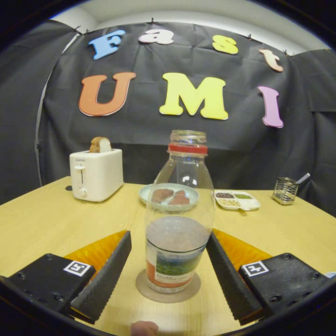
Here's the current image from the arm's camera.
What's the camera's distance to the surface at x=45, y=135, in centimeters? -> 65.9cm
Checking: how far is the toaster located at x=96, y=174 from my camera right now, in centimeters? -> 40.5cm
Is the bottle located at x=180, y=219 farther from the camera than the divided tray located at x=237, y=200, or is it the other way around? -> the divided tray
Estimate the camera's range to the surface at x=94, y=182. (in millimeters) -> 407mm
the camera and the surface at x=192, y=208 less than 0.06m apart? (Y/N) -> N
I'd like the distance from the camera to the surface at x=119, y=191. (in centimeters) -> 53.5cm
